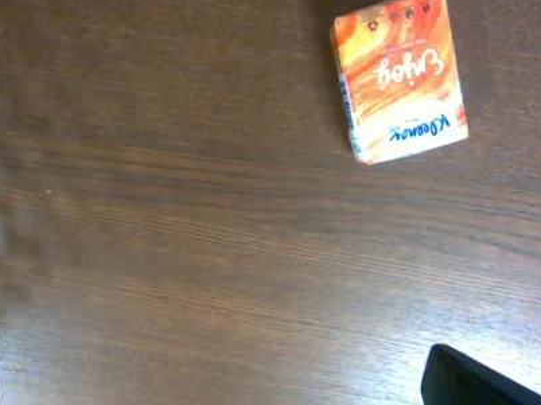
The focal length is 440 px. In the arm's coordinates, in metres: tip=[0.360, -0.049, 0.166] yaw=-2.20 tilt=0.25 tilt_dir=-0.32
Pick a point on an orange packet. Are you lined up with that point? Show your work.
Orange packet: pixel (392, 41)
Going straight down, the gripper lands at: (234, 210)
Gap right in the image ≈ 0.076 m
Gap up in the image ≈ 0.093 m
Image right, in the arm's axes = (cos(yaw), sin(yaw)) = (cos(-2.20), sin(-2.20)) = (-0.589, -0.808)
Image up, in the arm's axes = (-sin(yaw), cos(yaw)) = (0.808, -0.589)
Move = gap right · image right + gap up · image up = 0.076 · (-0.589, -0.808) + 0.093 · (0.808, -0.589) = (0.030, -0.116) m
Target = tip + move = (0.360, -0.049) + (0.030, -0.116) = (0.390, -0.165) m
Distance to move = √(0.030² + (-0.116)²) = 0.120 m
Lined up (within 0.02 m)? 0.120 ≥ 0.02, so no
